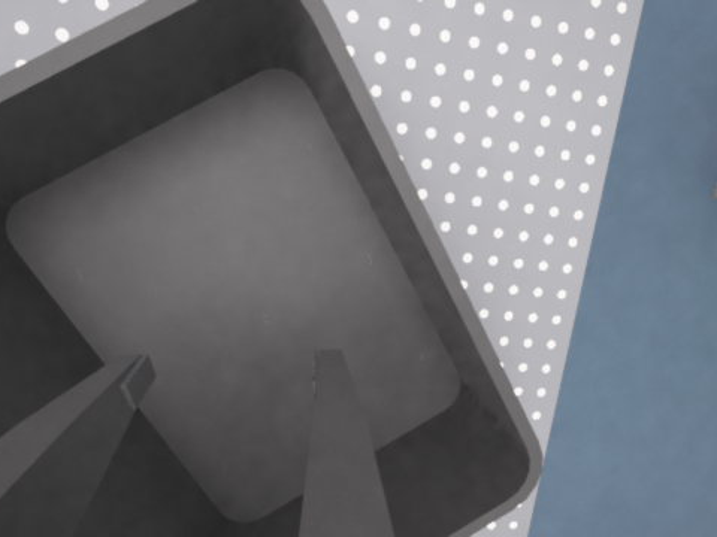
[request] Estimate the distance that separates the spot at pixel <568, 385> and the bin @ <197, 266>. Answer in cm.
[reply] 126.2 cm
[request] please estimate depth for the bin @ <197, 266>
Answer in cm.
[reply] 22.1 cm
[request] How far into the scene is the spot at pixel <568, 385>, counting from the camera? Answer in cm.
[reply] 114.8 cm
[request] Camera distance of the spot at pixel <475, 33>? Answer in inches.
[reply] 8.8 in
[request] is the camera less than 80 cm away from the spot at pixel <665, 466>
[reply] no
